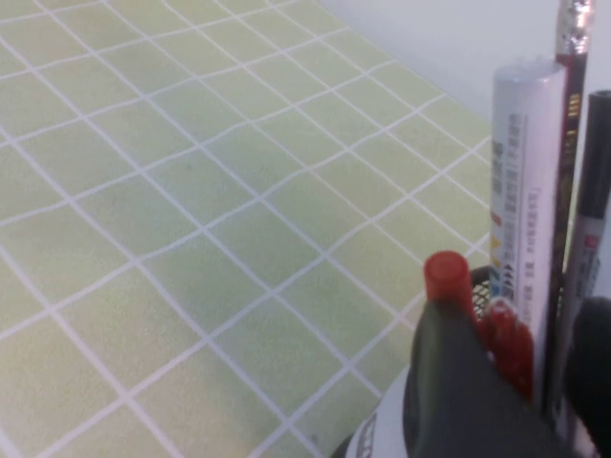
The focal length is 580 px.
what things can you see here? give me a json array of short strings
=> ["green checked cloth", "white marker", "red-tipped pens", "dark pen", "patterned pencil-like stick", "pen holder", "dark gripper fingers"]
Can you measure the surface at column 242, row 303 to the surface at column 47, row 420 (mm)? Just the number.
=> 88
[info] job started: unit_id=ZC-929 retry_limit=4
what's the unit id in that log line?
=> ZC-929
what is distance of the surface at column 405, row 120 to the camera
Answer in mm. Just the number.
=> 385
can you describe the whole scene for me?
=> a holder with several pens and a white marker stands on the right, on a pale green surface with a grid of white lines. blurry dark shapes, probably the gripper's fingers, poke in from the bottom right. the rest of the surface looks empty.
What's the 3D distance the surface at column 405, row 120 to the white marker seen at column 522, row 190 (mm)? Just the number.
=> 296
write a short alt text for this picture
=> pens and a marker in a holder on a green checked cloth
